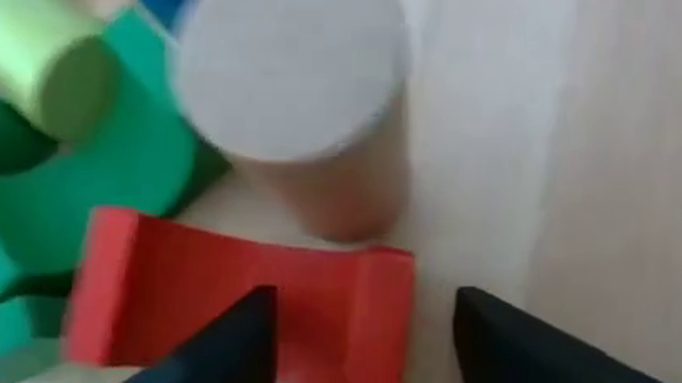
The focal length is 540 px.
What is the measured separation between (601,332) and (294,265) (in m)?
0.063

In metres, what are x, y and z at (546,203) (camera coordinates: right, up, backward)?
(0.043, -0.003, -0.118)

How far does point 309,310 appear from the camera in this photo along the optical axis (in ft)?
0.328

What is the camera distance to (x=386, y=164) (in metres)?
0.082

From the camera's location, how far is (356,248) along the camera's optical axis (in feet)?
0.392

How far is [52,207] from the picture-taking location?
4.44 inches

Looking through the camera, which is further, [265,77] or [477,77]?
[477,77]

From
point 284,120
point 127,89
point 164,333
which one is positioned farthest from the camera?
point 127,89

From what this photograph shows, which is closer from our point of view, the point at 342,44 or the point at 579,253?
the point at 342,44

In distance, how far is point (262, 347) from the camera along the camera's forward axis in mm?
84

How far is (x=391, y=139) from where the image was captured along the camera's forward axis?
0.076 m

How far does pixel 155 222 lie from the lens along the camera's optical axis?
99mm

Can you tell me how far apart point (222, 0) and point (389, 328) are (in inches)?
2.22

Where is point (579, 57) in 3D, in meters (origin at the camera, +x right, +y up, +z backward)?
(0.052, 0.029, -0.125)

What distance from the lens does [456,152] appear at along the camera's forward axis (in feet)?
0.403

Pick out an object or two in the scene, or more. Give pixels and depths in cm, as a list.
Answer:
- arch block (249, 317): 8.7 cm
- cylinder (299, 75): 6.6 cm

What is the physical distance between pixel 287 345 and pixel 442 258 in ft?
0.128
